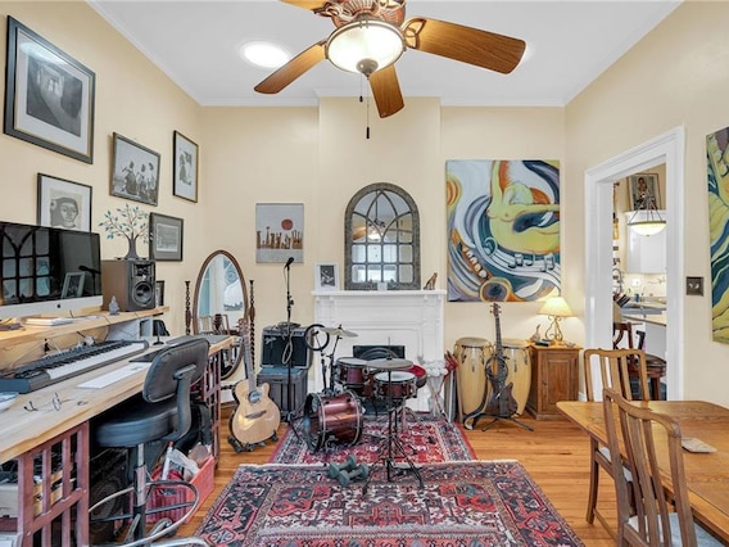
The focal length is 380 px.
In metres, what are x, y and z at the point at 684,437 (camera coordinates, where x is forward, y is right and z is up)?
(1.48, 1.31, -0.67)

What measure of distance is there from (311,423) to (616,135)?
129 inches

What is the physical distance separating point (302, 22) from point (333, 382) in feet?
8.86

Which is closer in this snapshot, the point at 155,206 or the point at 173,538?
the point at 173,538

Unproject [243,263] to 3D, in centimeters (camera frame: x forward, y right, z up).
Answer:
(393, -124, 10)

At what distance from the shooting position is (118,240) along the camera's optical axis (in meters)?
2.74

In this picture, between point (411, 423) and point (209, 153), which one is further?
point (209, 153)

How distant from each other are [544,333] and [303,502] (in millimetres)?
2784

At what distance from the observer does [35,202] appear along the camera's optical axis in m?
2.08

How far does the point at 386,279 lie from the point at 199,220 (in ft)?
6.47

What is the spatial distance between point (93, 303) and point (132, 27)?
1996 mm

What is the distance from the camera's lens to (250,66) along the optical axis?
324cm

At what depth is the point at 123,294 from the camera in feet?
7.82

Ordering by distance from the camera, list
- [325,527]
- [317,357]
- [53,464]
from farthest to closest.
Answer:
1. [317,357]
2. [325,527]
3. [53,464]

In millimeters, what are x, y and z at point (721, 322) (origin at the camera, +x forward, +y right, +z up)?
(1921, 1916, -265)

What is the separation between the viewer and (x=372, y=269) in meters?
3.74

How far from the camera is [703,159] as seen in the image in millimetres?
2042

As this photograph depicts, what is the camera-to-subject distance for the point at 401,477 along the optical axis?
2.43 metres

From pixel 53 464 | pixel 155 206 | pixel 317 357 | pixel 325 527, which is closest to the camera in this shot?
pixel 53 464

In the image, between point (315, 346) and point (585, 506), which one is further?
point (315, 346)

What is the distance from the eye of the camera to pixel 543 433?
3.10 metres

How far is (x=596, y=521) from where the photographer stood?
200 centimetres

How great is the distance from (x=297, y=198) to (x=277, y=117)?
85 centimetres
